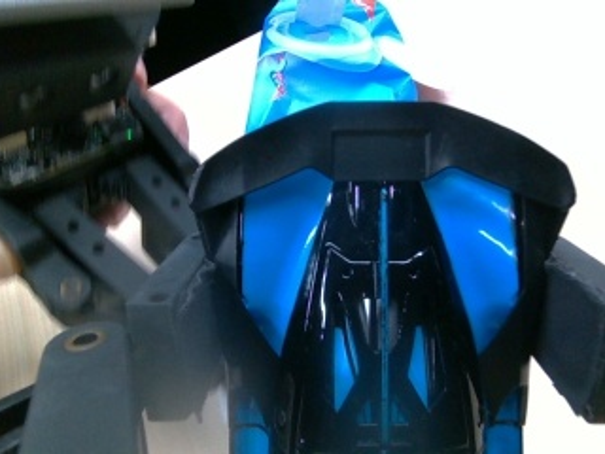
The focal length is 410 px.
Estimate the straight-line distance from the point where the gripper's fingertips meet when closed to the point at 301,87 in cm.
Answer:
19.9

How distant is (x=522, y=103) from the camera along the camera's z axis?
0.959ft

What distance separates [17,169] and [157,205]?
0.038 m

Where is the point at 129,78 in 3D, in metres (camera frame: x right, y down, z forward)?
(-0.054, -0.047, 0.133)

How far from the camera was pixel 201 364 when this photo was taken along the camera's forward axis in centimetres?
7.4

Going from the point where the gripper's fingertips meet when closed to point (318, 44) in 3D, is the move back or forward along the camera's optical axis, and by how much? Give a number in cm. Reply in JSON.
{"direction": "forward", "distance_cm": 17.7}

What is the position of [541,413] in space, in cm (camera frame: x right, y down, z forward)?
(9.7, 7.6, 16.0)

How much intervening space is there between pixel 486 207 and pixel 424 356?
0.095 feet

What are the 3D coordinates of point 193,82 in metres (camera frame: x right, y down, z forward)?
(-0.125, -0.168, 0.486)

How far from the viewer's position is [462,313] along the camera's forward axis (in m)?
0.071

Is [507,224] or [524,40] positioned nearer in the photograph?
[507,224]

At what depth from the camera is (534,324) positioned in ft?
0.247

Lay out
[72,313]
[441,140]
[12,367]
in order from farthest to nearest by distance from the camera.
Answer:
[12,367]
[72,313]
[441,140]

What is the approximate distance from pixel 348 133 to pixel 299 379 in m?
0.045

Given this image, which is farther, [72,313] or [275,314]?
[72,313]

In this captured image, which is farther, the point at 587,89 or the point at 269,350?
the point at 587,89

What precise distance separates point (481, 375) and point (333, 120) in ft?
0.171

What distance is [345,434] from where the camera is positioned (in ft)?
0.248

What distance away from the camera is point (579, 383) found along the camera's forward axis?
0.220 ft

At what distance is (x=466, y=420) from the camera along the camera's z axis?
73 mm

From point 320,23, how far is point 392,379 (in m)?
0.308

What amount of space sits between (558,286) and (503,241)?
1.4 centimetres

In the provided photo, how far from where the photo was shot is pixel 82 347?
0.064 metres

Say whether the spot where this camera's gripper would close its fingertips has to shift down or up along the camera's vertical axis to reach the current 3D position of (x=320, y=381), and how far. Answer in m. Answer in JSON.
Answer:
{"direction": "down", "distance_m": 0.022}

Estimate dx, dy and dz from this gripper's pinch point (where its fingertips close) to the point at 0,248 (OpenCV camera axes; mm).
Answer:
(-98, 0, 4)

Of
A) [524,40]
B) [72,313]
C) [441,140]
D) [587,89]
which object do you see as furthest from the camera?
[524,40]

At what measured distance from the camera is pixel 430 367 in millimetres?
74
